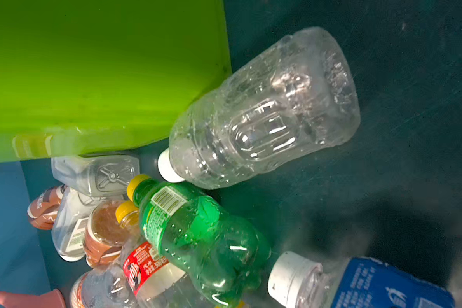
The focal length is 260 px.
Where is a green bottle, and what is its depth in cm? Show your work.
Pixel: (206, 240)
Endpoints: (169, 259), (221, 207)
Size in the image = √((221 − 169)² + (259 − 207)²) = 74 px
Real size ≈ 5.7 cm
Distance from the camera = focal length × real size / size in the image = 260 × 5.7 / 74 = 20.0 cm
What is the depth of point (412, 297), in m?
0.118
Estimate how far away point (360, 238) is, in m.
0.172
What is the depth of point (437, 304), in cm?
11.5
